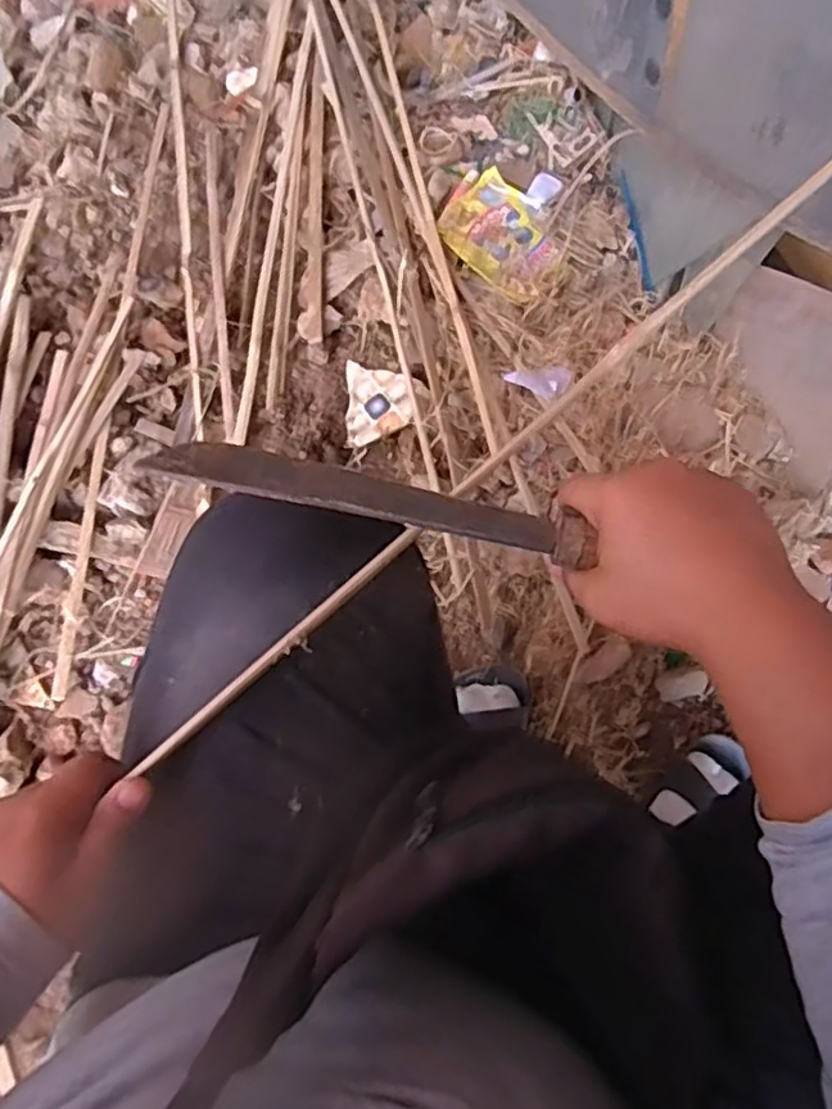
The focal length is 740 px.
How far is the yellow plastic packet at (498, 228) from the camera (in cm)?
92.2
